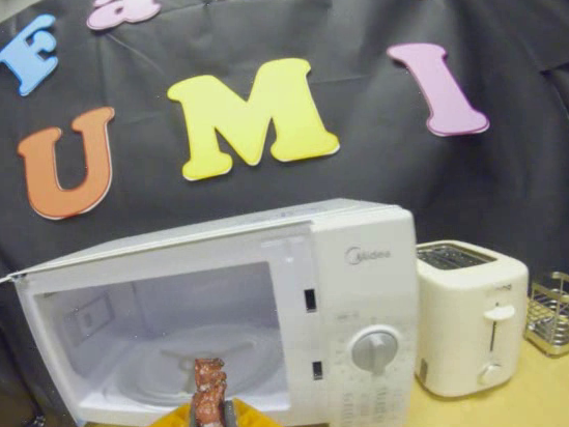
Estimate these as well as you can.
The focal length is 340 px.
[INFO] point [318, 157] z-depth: 0.727 meters.
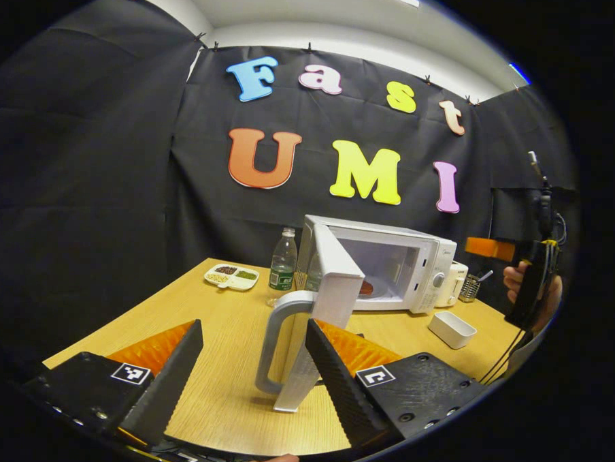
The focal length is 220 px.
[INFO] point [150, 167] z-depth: 0.614 meters.
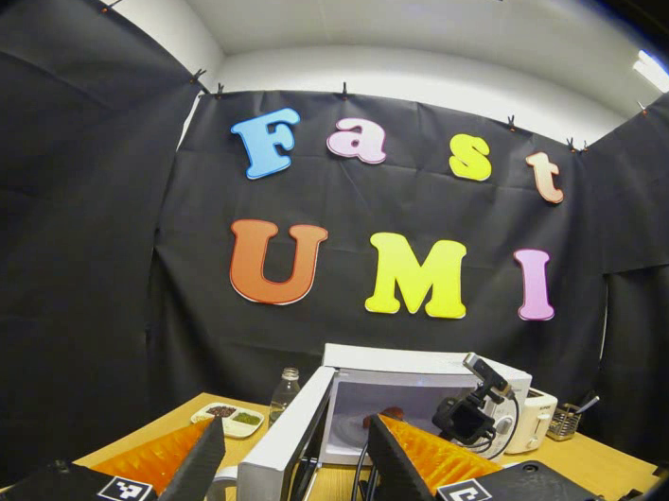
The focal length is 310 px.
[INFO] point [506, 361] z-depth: 0.838 meters.
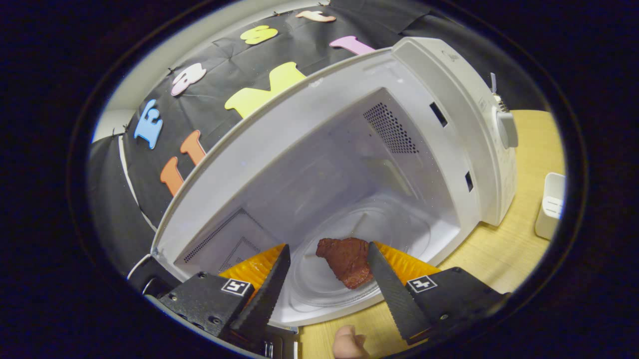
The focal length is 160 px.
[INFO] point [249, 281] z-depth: 0.076 meters.
